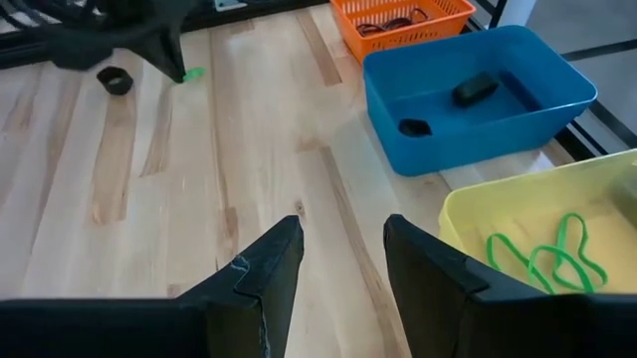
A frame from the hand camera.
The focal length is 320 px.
Q: How far is it from the fingertips to the blue basket seen at (418,150)? (Unit: inches)
A: 7.6 in.
